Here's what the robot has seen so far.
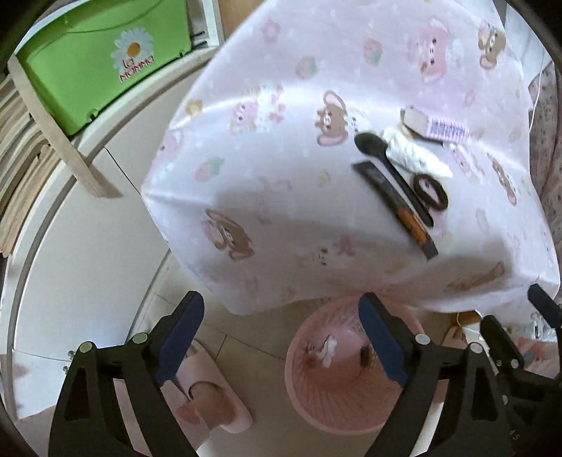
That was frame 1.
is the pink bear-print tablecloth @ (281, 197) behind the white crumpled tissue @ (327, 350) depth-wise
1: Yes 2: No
2
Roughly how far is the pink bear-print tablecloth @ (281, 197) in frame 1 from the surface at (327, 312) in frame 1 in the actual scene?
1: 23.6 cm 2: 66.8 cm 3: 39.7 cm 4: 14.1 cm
1
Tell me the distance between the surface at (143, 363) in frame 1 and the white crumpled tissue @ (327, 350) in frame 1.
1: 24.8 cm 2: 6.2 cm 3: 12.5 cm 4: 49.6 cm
4
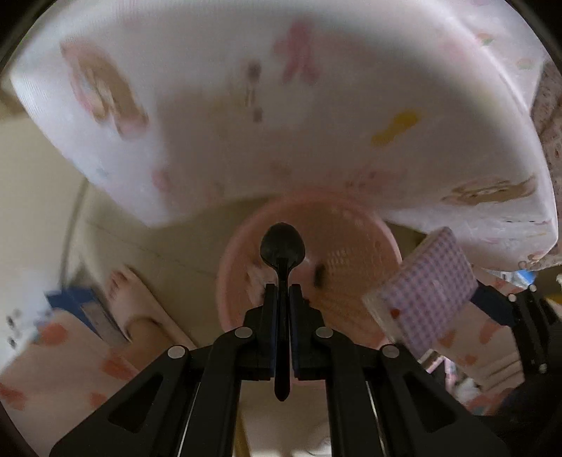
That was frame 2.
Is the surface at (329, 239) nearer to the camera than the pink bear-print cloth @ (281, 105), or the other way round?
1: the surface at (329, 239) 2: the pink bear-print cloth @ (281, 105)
2
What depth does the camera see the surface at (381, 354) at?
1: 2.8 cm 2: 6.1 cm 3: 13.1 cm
2
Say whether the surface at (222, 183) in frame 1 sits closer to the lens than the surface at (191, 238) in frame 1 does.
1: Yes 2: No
1
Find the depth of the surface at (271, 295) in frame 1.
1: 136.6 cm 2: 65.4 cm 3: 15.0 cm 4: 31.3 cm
4
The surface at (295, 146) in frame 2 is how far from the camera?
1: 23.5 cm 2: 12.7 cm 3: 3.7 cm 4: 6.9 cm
2
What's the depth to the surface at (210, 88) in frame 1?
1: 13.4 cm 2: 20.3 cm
2
